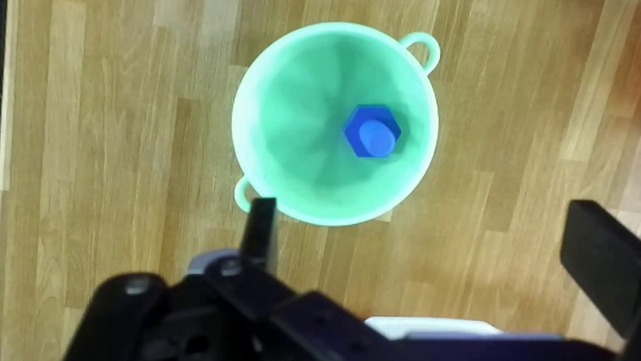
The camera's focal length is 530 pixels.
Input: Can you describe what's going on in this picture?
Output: A mint-green pot with two small loop handles sits on a wooden surface, seen from above, with a blue bolt-like object inside it. Dark gripper parts show at the lower left and right edges, and part of something white is visible at the bottom.
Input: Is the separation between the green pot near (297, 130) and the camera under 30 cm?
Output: no
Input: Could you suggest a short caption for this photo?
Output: Blue bolt-like piece in a mint-green pot
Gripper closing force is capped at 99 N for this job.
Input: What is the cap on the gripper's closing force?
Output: 99 N
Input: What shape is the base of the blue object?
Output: A hexagon
